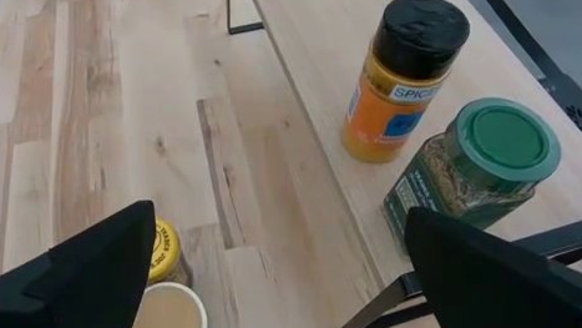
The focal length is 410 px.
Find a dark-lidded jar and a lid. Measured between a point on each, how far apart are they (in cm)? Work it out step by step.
Dark-lidded jar: at (476, 168), depth: about 17.7 cm
Lid: at (501, 142), depth: about 17.7 cm
Difference in the image plane: about 1.6 cm
Depth difference = 17.7 - 17.7 = 0.0 cm
Distance = sqrt(difference in the image plane^2 + depth difference^2) = sqrt(1.6^2 + 0.0^2) = 1.6 cm
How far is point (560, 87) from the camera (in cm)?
68.7
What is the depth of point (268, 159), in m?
0.47
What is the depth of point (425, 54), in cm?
20.3
